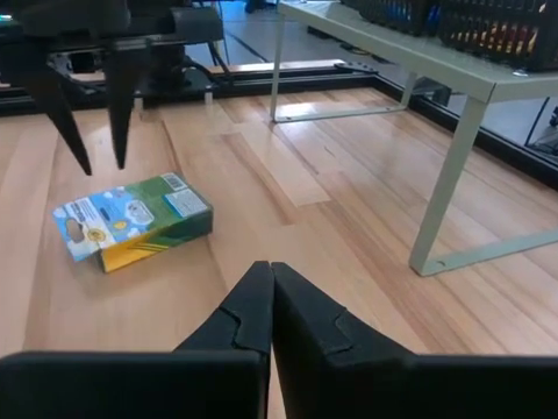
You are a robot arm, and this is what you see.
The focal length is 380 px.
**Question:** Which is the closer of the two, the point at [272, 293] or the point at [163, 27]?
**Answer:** the point at [272, 293]

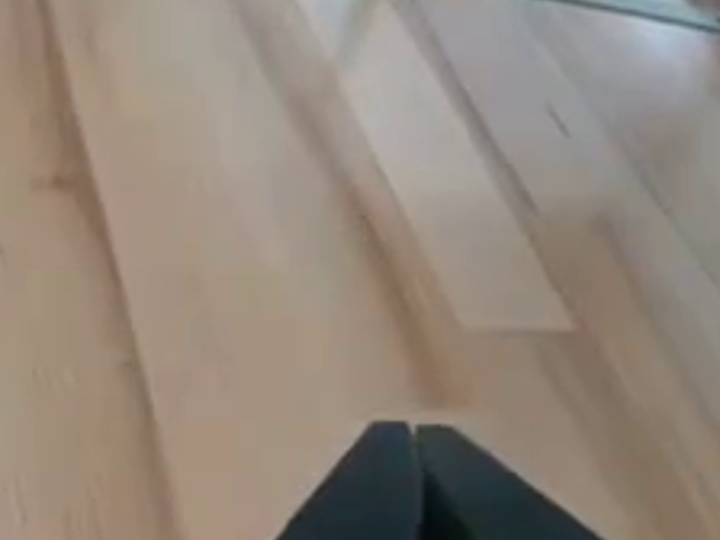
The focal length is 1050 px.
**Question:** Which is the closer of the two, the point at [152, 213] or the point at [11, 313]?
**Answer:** the point at [11, 313]

